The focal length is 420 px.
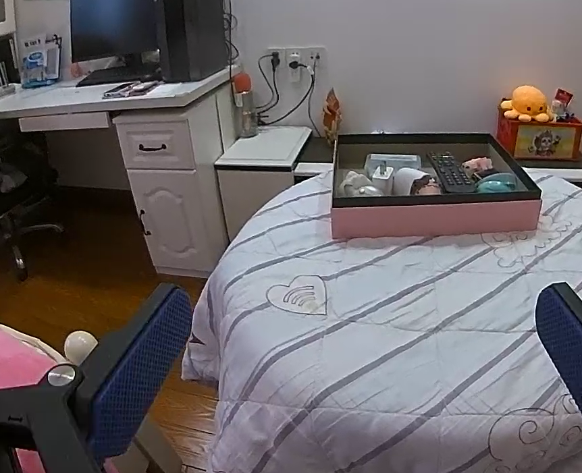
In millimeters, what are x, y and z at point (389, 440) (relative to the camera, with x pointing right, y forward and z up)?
(72, 303, -168)

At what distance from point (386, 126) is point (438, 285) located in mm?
1364

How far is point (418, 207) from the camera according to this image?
0.49 meters

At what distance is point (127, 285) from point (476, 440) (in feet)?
5.14

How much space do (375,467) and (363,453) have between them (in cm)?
2.1

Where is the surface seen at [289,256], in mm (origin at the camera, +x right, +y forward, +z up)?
(-2, 503, -24)

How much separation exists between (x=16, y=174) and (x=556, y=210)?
1.98 meters

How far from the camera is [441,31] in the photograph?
55.32 inches

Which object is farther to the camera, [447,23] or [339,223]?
[447,23]

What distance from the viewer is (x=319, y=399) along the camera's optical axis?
1.101 ft

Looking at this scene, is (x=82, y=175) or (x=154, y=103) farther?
(x=82, y=175)

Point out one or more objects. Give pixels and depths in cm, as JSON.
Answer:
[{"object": "orange plush", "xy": [529, 104], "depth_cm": 129.0}, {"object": "white desk", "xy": [114, 106], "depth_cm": 129.1}, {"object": "striped white quilt", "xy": [404, 330], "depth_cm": 38.3}, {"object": "black remote", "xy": [450, 171], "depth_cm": 57.6}, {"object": "white charger", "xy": [385, 175], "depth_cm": 56.3}]

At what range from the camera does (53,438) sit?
61 millimetres

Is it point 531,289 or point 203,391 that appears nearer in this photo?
point 531,289

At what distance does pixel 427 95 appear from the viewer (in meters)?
1.56

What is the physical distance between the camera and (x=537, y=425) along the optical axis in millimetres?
271

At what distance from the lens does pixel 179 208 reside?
4.834 feet

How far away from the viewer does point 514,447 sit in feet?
0.90
